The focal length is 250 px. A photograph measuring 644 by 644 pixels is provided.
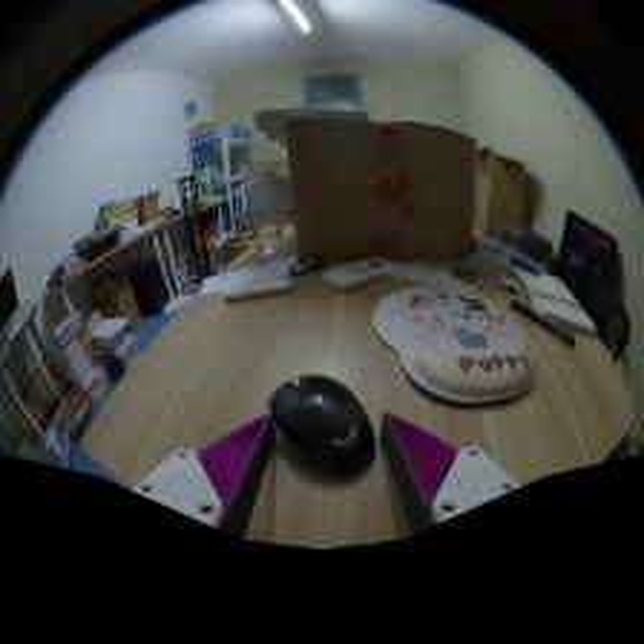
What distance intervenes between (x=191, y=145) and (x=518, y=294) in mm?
3928

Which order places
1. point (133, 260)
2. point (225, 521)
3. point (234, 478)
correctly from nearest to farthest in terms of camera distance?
1. point (225, 521)
2. point (234, 478)
3. point (133, 260)

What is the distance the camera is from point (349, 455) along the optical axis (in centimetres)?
16.1

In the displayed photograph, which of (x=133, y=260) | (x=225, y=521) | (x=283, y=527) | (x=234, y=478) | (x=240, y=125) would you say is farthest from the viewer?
(x=240, y=125)

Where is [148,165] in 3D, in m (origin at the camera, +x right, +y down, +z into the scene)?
(-2.028, -1.813, 1.911)

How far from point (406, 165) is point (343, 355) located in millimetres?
407

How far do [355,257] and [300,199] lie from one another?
171mm

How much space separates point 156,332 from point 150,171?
2.005 m

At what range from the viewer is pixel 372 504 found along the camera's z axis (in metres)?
0.140

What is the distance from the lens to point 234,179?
288.1 centimetres

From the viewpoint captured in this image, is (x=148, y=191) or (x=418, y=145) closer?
(x=418, y=145)

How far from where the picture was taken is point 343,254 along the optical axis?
53.2 cm

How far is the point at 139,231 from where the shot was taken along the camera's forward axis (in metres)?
1.634

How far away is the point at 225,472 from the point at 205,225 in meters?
3.017

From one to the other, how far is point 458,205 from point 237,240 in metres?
2.646

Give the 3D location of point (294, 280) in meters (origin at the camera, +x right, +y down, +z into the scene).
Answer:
(-0.052, -0.077, 0.466)

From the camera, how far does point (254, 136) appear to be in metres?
3.055

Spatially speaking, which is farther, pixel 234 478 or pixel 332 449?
pixel 332 449

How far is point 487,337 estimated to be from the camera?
283 mm

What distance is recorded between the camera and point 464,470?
0.266 feet

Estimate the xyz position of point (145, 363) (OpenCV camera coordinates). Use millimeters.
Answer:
(-246, 59, 281)

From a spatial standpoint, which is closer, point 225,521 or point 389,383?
point 225,521

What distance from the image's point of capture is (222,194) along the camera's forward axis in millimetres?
2844
